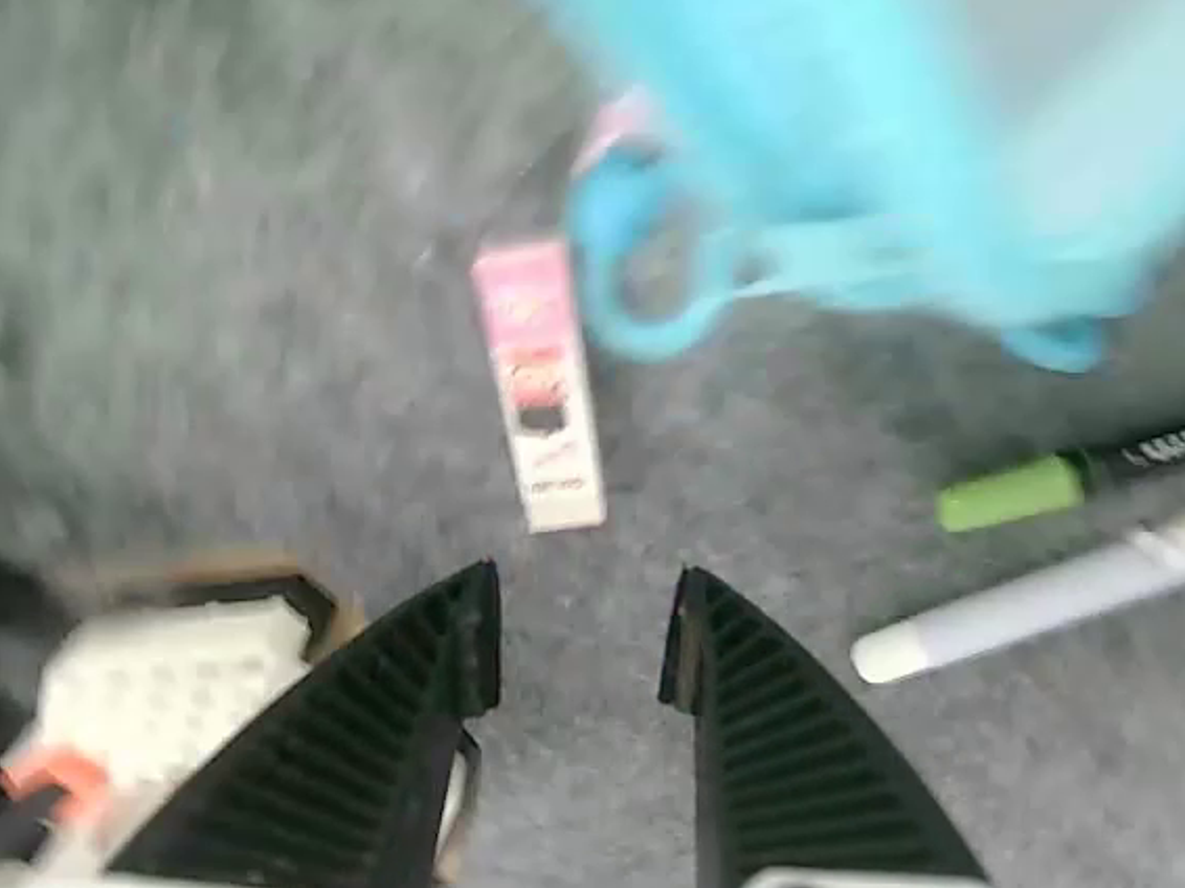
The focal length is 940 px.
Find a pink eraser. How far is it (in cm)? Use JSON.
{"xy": [539, 386], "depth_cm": 18.0}
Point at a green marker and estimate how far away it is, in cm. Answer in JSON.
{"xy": [1089, 470], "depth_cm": 18.8}
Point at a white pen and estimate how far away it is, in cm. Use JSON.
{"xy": [1037, 612], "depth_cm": 20.1}
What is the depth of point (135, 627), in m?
0.22
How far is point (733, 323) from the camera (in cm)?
18.5
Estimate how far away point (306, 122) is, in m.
0.17
